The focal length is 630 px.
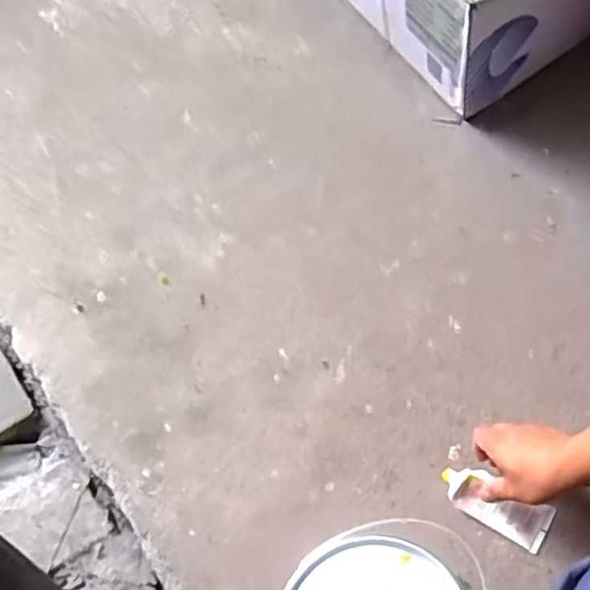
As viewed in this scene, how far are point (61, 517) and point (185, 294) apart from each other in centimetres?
29.2

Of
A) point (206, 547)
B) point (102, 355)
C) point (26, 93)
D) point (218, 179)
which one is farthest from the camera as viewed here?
point (26, 93)

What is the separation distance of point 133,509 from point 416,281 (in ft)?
1.352

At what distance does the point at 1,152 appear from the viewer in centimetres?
96.2

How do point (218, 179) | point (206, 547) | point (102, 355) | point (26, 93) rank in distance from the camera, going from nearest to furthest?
point (206, 547), point (102, 355), point (218, 179), point (26, 93)

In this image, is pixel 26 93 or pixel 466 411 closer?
pixel 466 411

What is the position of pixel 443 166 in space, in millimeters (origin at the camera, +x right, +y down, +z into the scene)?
(194, -154, 824)

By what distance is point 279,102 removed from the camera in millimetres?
921

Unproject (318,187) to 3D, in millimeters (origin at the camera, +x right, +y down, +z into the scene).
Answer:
(41, -125, 852)

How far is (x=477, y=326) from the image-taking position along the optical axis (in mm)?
726

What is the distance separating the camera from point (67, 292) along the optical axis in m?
0.860

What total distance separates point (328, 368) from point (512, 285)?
24.3 centimetres

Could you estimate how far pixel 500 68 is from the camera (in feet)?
2.670

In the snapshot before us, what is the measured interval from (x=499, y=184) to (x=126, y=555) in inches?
24.50

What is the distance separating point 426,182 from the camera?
823 millimetres

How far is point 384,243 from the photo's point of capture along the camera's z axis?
31.36 inches

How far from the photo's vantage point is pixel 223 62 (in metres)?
0.973

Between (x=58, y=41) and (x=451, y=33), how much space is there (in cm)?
55.3

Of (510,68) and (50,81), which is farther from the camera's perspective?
(50,81)

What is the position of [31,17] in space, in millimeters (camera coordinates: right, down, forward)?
(-336, -356, 1065)

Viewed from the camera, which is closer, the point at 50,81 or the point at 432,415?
the point at 432,415

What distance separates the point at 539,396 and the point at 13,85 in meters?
0.804

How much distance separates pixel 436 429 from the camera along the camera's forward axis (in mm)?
673
